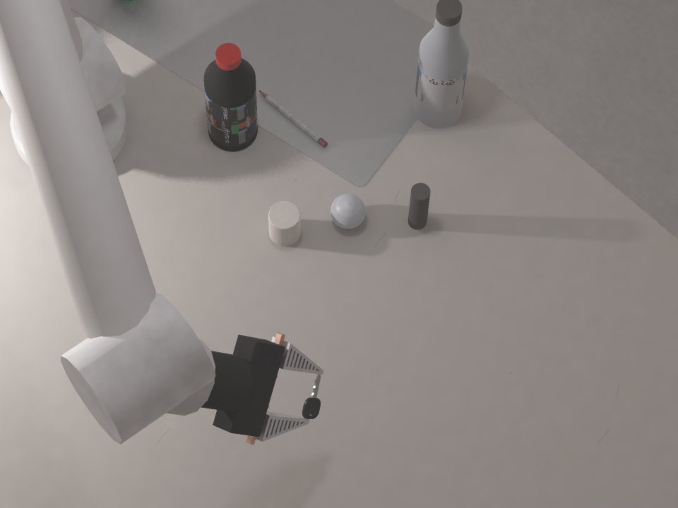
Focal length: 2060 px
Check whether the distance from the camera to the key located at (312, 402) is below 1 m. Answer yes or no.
no
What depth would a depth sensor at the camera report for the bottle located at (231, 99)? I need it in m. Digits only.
2.45
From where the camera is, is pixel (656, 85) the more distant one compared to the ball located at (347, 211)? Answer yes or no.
yes
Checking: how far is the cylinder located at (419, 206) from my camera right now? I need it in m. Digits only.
2.46
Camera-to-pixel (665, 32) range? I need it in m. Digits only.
3.49
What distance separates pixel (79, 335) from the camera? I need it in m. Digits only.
2.45
